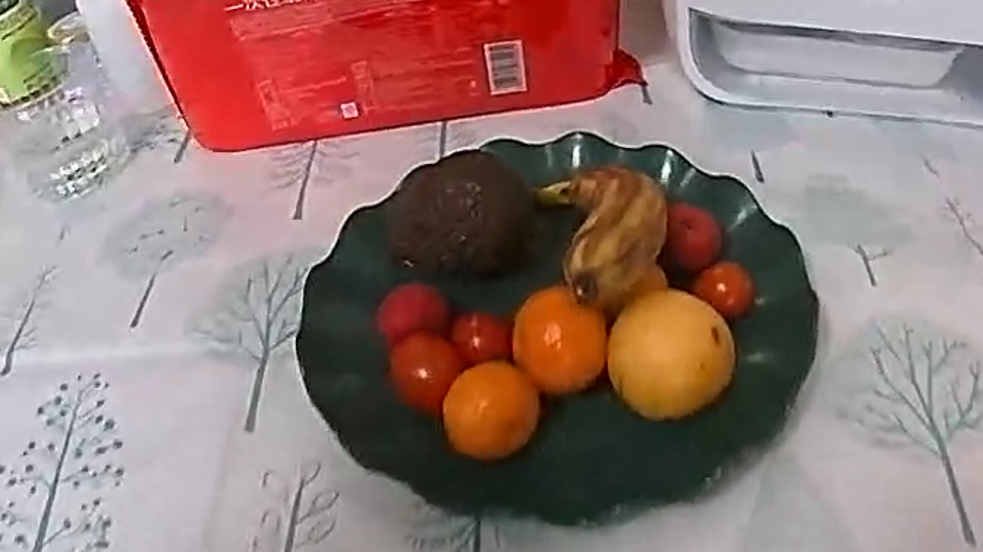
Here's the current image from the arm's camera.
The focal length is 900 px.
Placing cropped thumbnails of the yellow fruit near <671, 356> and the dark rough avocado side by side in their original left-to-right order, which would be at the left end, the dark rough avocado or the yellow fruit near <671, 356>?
the dark rough avocado
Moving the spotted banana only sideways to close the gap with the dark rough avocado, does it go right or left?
left
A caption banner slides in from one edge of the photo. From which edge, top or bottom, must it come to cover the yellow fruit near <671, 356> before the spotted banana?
bottom
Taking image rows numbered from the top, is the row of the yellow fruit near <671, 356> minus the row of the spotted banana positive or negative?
positive
